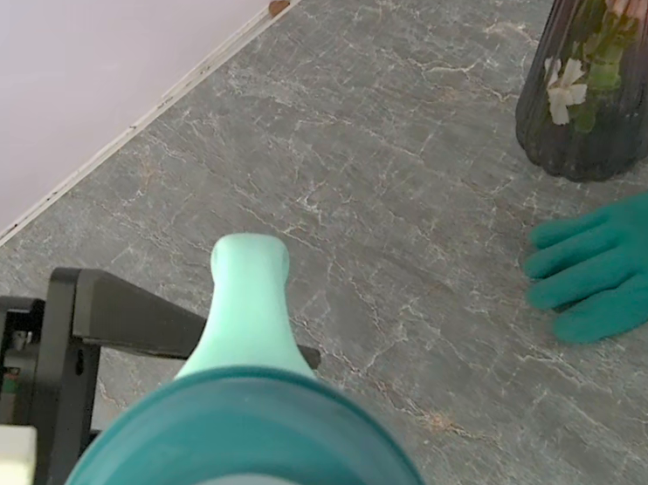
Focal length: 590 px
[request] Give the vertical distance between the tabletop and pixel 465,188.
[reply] About 0.0 cm
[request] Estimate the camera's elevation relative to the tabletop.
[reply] About 43.0 cm
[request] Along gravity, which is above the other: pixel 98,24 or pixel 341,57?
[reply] Pixel 98,24
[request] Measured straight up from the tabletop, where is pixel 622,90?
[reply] About 8.2 cm
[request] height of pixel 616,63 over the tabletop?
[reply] About 10.1 cm
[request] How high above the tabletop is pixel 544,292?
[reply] About 1.7 cm
